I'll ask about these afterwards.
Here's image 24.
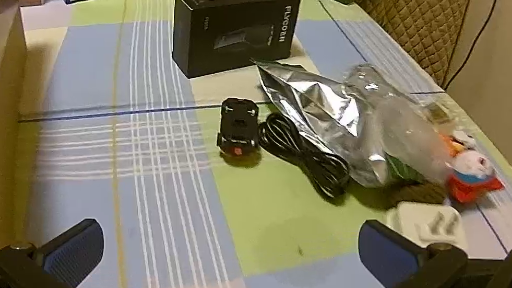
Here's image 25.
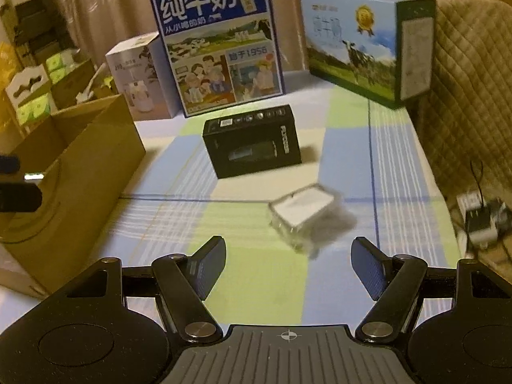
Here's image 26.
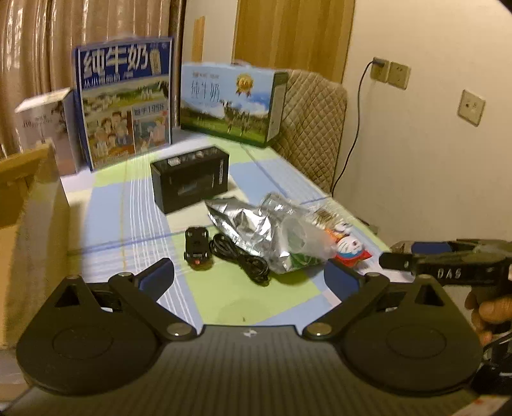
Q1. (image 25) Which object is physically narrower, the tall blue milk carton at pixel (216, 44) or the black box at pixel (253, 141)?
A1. black box

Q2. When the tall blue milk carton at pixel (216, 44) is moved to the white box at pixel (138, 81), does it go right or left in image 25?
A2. left

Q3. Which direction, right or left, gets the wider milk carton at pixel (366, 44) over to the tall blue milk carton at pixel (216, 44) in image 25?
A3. left

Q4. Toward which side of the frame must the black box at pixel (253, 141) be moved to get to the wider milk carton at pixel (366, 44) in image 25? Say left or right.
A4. right

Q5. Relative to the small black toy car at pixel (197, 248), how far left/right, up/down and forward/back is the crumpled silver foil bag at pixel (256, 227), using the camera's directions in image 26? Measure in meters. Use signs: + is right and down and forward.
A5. [0.077, -0.025, 0.026]

